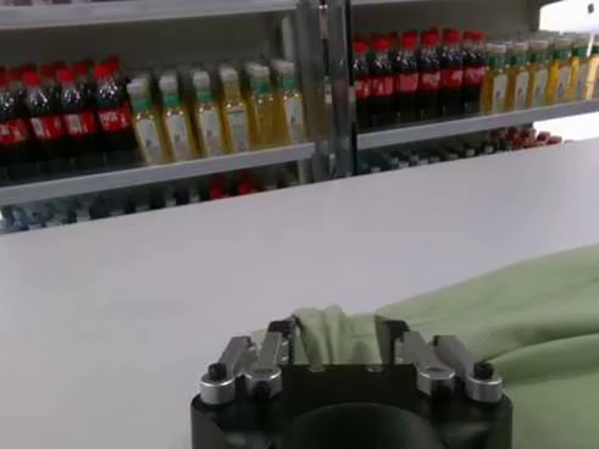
(1) Tell me how much more distant point (510, 31) is than point (578, 212).
A) 49 centimeters B) 107 centimeters C) 23 centimeters D) 233 centimeters
Solution: B
(2) I'd like the distance from the camera to the shirt at (558, 317).
A) 17 centimeters B) 24 centimeters
Solution: B
(3) The shirt at (558, 317) from point (140, 199), distance?
A) 227 centimeters B) 118 centimeters C) 439 centimeters
Solution: B
(4) How far back from the lens is point (26, 153)?
A) 46 centimeters B) 93 centimeters
Solution: B
(5) Please give distance of point (509, 365) from point (212, 144).
A) 91 centimeters B) 42 centimeters C) 19 centimeters
Solution: A
(6) Please give distance of point (510, 31) from point (26, 153).
A) 161 centimeters B) 102 centimeters
Solution: A
